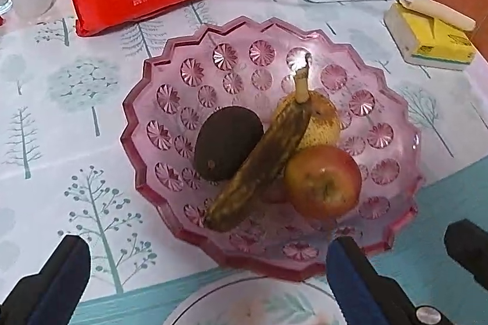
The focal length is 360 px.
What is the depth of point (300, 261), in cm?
24.5
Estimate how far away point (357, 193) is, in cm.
27.5
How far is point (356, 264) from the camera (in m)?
0.09
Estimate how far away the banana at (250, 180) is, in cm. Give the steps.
Real size ≈ 12.8 cm
Edges: (218, 231), (308, 91)
Size in pixels = √((308 − 218)² + (231 − 91)²) = 166 px
Depth = focal length × real size ÷ size in pixels = 360 × 12.8 ÷ 166 = 27.8 cm
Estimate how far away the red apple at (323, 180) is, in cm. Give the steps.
Real size ≈ 6.1 cm
Edges: (323, 145), (323, 219)
Size in pixels = 219 − 145 = 74 px
Depth = focal length × real size ÷ size in pixels = 360 × 6.1 ÷ 74 = 29.7 cm
